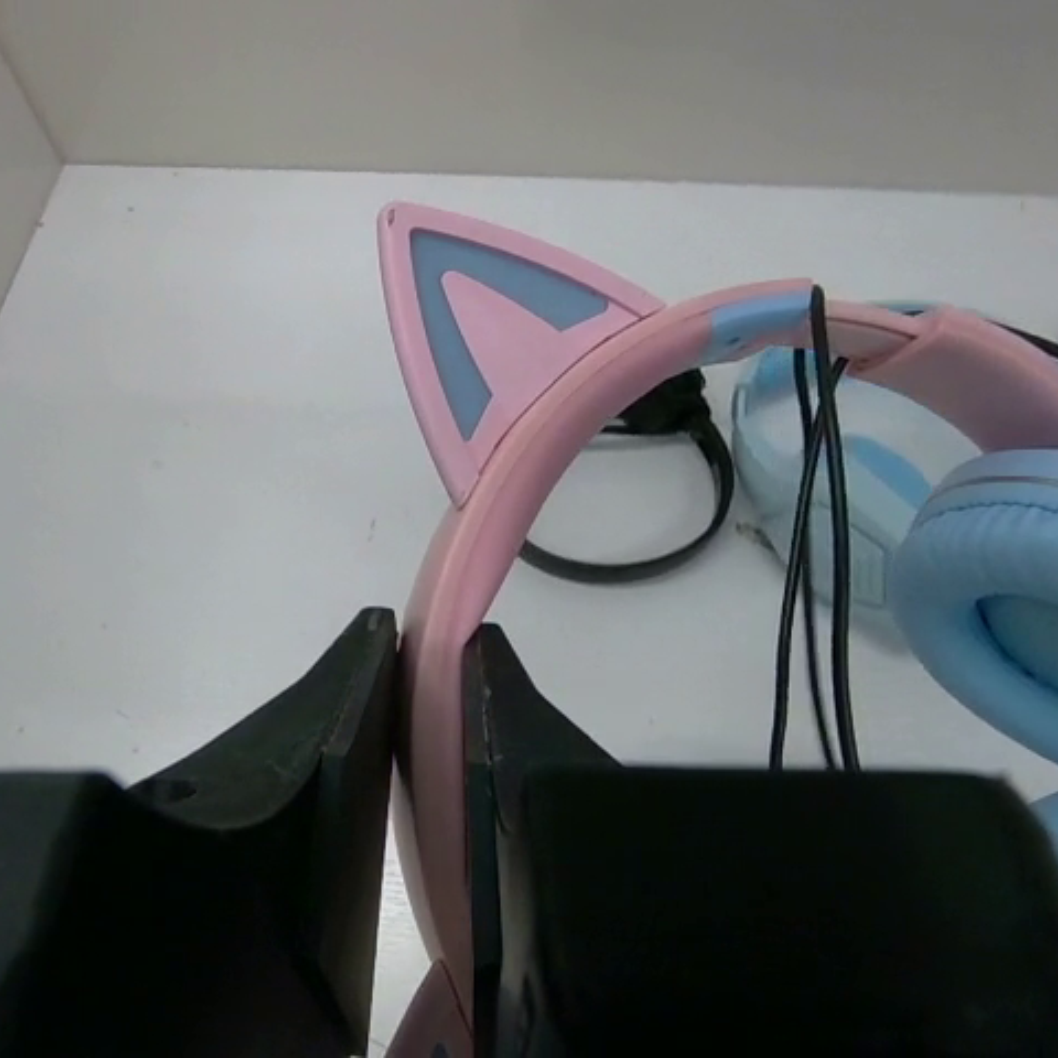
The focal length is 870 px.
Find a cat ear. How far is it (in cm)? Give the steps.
Pixel: (497, 309)
Edge pixels: (380, 220), (545, 389)
Size in the image = sqrt((545 - 380)^2 + (389 - 220)^2) = 236 px
Real size: about 3.8 cm
Depth = focal length * real size / size in the image = 870 * 3.8 / 236 = 14.0 cm
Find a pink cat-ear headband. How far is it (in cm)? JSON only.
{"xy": [525, 342], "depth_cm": 14.3}
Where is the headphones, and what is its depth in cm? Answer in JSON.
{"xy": [1026, 589], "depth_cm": 17.2}
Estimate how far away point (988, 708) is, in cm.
19.6
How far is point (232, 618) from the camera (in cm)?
51.6
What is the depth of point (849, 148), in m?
0.627
